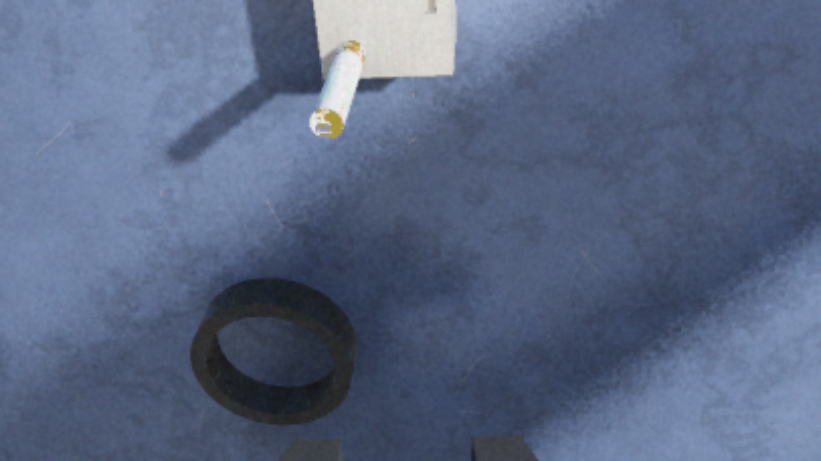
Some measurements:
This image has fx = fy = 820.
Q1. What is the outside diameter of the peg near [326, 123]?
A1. 1.1 cm

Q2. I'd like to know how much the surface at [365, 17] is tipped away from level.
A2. 0 degrees

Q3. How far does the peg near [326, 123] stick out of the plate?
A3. 6.6 cm

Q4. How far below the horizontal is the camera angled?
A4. 57 degrees

